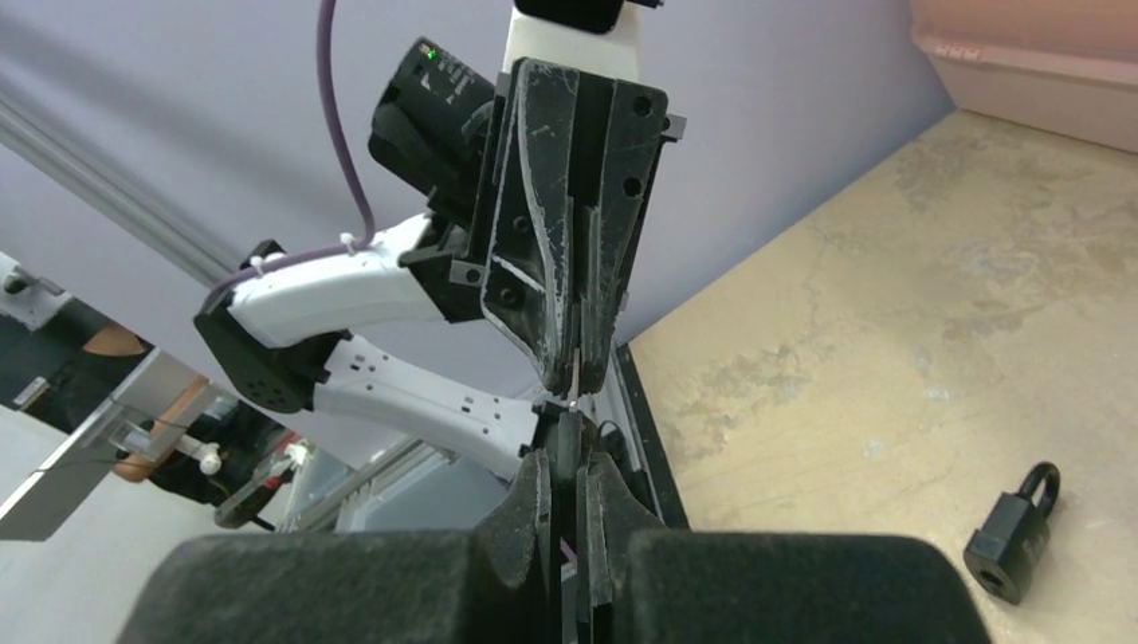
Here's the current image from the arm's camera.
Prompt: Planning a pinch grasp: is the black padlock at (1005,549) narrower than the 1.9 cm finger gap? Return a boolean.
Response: false

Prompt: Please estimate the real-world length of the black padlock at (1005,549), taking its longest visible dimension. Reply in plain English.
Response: Tip to tip, the black padlock at (1005,549) measures about 9.1 cm.

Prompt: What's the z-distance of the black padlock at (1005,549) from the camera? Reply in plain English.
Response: Seen from the camera, the black padlock at (1005,549) lies at a depth of 34.1 cm.

